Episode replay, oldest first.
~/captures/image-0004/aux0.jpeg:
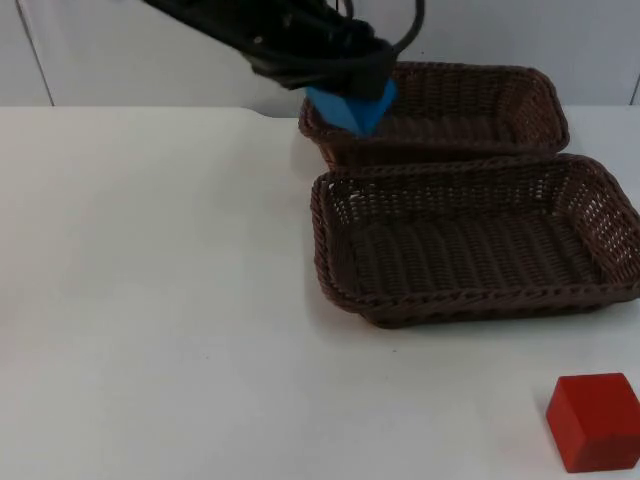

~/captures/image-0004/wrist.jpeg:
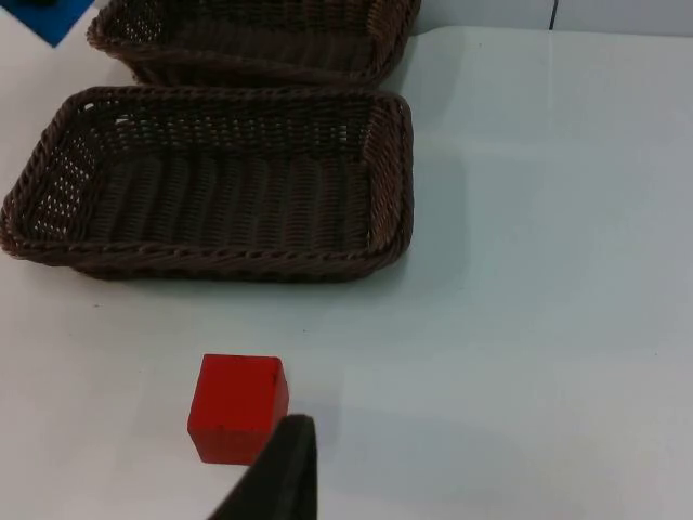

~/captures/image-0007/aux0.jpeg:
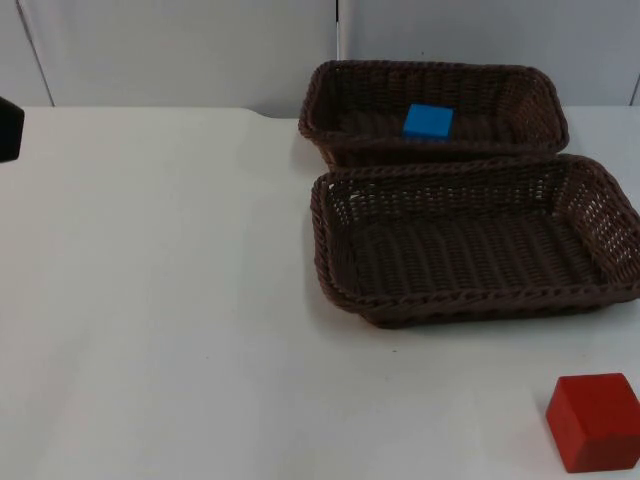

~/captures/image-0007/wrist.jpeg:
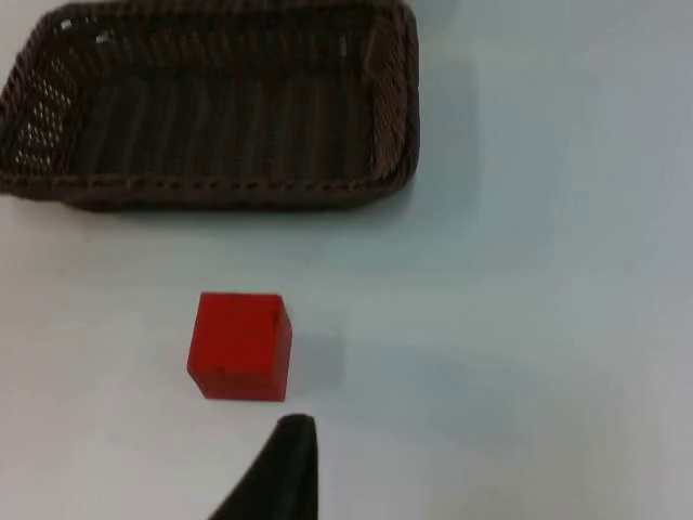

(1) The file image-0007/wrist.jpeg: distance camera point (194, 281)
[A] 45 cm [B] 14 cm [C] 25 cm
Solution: A
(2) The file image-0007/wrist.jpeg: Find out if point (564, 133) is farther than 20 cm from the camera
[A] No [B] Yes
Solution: B
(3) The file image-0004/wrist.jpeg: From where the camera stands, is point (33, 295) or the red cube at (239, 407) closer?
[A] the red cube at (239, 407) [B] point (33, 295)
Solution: A
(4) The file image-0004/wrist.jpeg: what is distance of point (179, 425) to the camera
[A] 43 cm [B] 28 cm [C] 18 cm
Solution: A
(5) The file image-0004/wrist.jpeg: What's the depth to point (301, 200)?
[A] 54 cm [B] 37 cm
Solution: A
